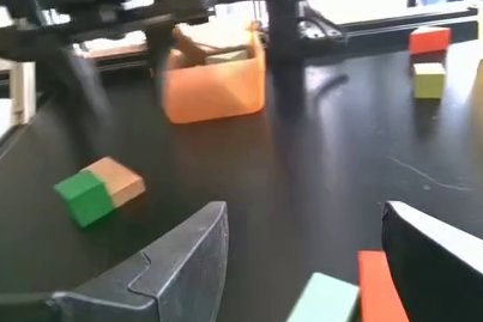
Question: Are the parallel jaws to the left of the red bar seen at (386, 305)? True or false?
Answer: True

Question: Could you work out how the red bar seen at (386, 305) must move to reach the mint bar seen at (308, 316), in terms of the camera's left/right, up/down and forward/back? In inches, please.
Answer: 1.7 inches to the left, 0.2 inches down, 0.0 inches back

